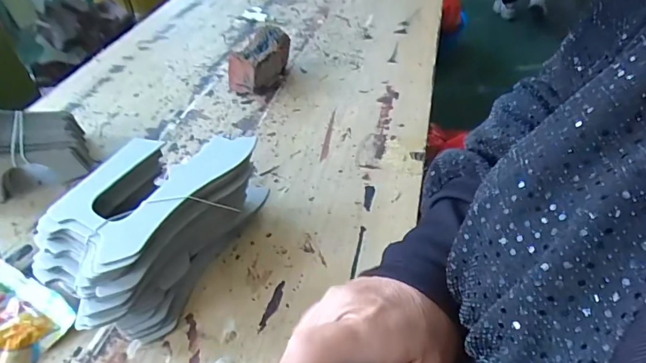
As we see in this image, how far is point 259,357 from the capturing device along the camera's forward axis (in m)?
0.35

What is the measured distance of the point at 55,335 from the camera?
36.4 cm

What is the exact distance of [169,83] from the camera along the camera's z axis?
2.200 ft

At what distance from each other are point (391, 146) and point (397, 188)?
7.3cm

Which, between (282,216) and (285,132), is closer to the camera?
(282,216)

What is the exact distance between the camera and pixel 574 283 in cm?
14.7

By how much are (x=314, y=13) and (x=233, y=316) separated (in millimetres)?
652

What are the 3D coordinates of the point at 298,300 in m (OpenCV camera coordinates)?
(-0.023, 0.111, 0.388)

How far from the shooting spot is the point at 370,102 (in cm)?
60.6

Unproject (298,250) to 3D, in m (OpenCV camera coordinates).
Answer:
(-0.025, 0.071, 0.428)

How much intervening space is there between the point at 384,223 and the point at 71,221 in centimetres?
29.5

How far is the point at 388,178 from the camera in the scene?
49.6cm

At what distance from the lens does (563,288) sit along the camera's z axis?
0.15 meters

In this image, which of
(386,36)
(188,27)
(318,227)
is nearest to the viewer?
(318,227)

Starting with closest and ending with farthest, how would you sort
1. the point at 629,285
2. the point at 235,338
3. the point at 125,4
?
the point at 629,285
the point at 235,338
the point at 125,4

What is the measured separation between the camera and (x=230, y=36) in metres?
0.79

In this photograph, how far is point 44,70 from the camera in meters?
1.69

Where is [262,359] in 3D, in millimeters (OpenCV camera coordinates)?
(-50, 149, 348)

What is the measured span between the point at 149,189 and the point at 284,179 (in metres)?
0.15

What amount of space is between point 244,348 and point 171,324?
71 mm

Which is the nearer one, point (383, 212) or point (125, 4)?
point (383, 212)

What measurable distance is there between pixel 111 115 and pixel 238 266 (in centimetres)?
35.2
